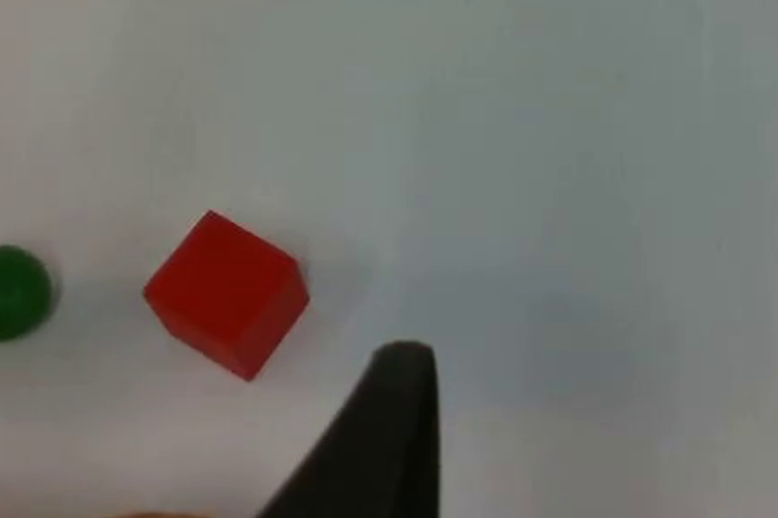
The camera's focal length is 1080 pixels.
How much jaw opening does the red cube require?
A. 62 mm
B. 43 mm
=> A
